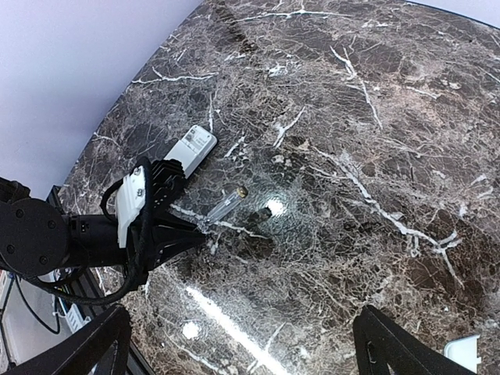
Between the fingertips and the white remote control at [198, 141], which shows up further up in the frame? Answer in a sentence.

The white remote control at [198, 141] is further up in the frame.

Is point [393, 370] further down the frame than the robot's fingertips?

Yes.

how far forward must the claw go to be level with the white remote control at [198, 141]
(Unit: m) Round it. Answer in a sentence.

The forward distance from the fingertips along the gripper's axis to the white remote control at [198, 141] is 0.31 m.

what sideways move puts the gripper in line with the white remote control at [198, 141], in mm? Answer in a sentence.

Lining my fingers up with the white remote control at [198, 141] takes a sideways move of 66 mm left.

